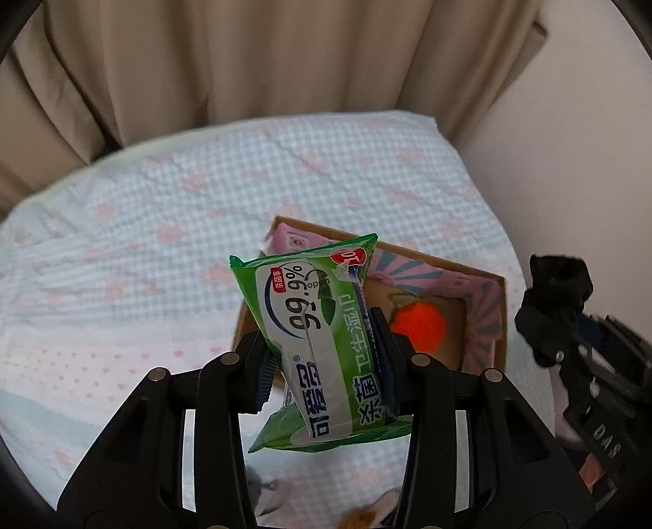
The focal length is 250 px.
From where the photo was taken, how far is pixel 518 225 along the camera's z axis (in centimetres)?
51.9

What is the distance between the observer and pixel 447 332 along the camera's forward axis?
333 millimetres

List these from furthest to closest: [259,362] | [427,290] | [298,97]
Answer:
1. [298,97]
2. [427,290]
3. [259,362]

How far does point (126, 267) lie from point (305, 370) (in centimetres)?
40.2

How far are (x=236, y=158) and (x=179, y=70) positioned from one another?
11.13 inches

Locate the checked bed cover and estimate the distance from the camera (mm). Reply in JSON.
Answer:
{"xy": [163, 211], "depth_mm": 353}

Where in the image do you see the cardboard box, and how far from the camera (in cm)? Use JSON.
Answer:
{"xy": [484, 321], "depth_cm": 29.1}

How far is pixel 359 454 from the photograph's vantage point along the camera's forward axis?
25.6cm

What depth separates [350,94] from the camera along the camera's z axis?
0.538 meters

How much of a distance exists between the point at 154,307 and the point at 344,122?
456 millimetres

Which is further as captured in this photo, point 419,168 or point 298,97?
point 298,97

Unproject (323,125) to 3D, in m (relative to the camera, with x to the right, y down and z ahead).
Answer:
(-0.005, -0.229, 0.421)

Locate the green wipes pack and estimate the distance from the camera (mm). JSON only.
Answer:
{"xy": [322, 345], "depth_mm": 79}

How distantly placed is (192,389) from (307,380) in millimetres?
39

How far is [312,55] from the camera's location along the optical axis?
405 mm

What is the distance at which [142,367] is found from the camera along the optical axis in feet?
0.865

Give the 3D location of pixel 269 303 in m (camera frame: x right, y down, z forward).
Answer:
(-0.020, 0.019, 0.088)

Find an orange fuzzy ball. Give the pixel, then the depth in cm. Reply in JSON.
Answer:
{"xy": [417, 323], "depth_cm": 28.5}

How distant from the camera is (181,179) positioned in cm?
36.0

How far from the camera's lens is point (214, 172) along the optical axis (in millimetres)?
370

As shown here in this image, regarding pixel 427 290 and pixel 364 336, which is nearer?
pixel 364 336
